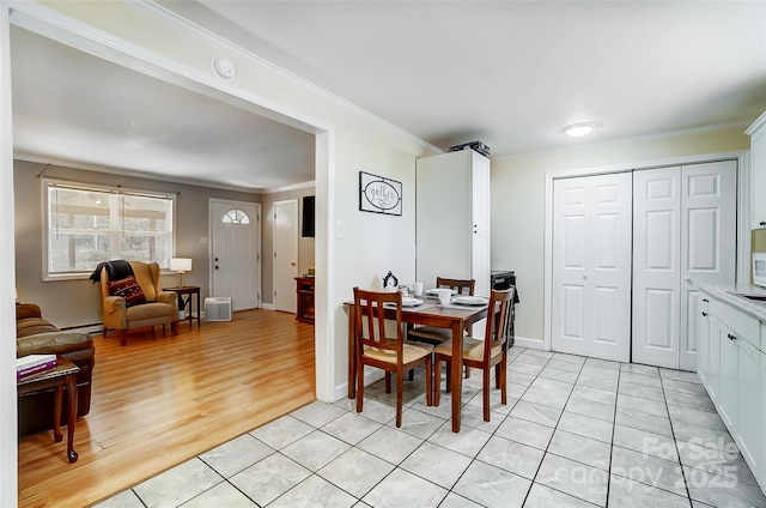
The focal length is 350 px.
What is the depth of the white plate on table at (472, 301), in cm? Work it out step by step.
Edge pixels: (451, 300), (488, 302)
True size ≈ 28.1 cm
Size in the image = √((488 − 451)² + (302 − 300)²) = 37 px
Distance = focal length × true size / size in the image = 350 × 28.1 / 37 = 265.8 cm
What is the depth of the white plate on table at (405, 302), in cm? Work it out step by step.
Edge pixels: (384, 302), (420, 305)
True size ≈ 27.2 cm
Size in the image = √((420 − 384)² + (305 − 302)²) = 36 px
Distance = focal length × true size / size in the image = 350 × 27.2 / 36 = 264.4 cm
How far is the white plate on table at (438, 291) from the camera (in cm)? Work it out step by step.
Edge pixels: (425, 291), (456, 291)
True size ≈ 27.7 cm
Size in the image = 456 − 425 = 31 px
Distance = focal length × true size / size in the image = 350 × 27.7 / 31 = 312.7 cm
